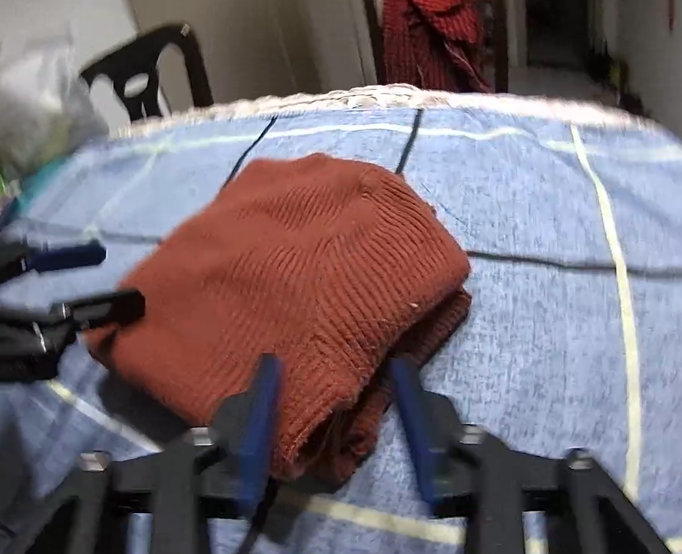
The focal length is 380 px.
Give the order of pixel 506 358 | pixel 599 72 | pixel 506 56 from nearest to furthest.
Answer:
1. pixel 506 358
2. pixel 506 56
3. pixel 599 72

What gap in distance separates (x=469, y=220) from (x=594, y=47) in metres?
3.346

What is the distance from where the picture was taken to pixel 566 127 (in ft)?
0.958

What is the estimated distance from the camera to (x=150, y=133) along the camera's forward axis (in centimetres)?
47.2

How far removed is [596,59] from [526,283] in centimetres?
321.1

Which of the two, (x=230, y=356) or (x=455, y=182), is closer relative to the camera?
(x=230, y=356)

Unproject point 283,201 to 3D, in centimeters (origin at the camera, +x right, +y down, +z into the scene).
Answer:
(-3.4, -4.5, 22.0)

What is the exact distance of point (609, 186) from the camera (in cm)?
22.3

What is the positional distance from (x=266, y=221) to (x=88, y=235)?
0.269 m

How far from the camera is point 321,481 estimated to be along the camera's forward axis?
14.2cm

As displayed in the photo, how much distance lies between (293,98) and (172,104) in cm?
93.0

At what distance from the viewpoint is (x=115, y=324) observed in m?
0.177

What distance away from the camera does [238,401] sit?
8.8 centimetres

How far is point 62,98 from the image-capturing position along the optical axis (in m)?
0.595

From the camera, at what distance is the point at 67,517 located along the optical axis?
4.4 cm

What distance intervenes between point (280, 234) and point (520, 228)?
15.0 cm

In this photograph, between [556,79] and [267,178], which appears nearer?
[267,178]

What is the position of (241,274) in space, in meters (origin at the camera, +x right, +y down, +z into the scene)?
(-0.048, -0.001, 0.175)

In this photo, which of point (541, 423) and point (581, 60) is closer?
point (541, 423)

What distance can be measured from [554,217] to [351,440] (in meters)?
0.190

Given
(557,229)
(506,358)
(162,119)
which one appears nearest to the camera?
(506,358)

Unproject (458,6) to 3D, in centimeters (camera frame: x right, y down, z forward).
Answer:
(30.7, -69.4, 74.5)

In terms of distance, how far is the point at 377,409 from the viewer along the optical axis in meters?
0.152
